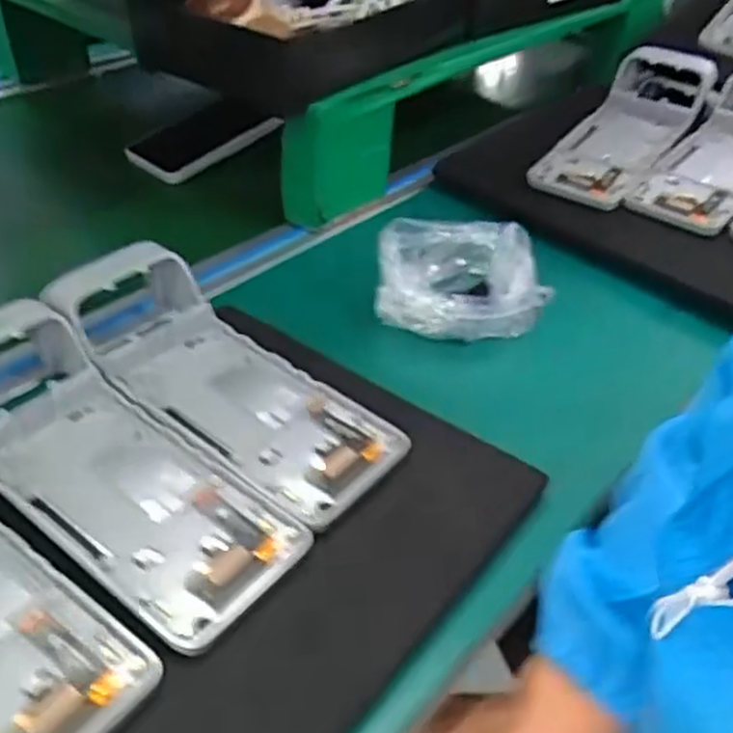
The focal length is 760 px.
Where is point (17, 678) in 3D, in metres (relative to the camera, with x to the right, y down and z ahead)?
(-0.137, 0.123, 0.299)

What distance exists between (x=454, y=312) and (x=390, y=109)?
21.3 cm

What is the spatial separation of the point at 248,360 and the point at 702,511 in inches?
10.89

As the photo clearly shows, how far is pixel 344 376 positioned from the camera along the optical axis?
1.499 feet

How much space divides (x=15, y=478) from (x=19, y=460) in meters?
0.013

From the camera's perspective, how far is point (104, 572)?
0.339 meters

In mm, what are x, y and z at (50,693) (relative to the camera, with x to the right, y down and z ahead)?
(-123, 128, 295)

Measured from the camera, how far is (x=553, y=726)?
347mm

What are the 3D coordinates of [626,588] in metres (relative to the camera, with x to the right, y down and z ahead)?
(0.116, 0.100, 0.340)

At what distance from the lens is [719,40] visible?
84.5 cm

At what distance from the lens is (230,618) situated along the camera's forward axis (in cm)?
32.5

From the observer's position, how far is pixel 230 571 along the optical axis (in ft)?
1.125

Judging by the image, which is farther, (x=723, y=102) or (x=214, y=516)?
(x=723, y=102)

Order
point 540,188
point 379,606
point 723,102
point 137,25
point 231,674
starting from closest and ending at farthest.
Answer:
point 231,674, point 379,606, point 137,25, point 540,188, point 723,102

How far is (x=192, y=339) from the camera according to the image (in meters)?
0.472

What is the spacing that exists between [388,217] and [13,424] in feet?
1.230

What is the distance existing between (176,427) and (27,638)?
0.428 ft

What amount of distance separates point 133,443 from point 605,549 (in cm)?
24.5

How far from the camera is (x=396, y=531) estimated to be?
0.375 meters

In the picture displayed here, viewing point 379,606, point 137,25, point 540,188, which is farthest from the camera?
point 540,188

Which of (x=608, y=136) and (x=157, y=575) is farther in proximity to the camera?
(x=608, y=136)

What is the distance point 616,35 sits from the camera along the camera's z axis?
0.948 m

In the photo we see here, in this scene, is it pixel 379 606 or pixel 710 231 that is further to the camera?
pixel 710 231
